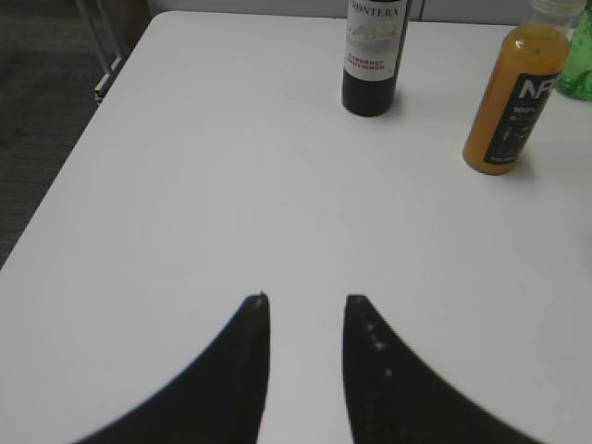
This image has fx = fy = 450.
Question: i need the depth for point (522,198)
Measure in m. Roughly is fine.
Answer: 0.43

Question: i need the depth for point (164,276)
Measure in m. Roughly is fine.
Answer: 0.39

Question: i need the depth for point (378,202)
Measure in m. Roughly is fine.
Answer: 0.44

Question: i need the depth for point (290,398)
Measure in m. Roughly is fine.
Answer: 0.32

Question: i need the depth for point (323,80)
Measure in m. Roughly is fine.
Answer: 0.57

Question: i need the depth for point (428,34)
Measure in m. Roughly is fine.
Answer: 0.63

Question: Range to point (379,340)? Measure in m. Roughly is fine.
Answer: 0.09

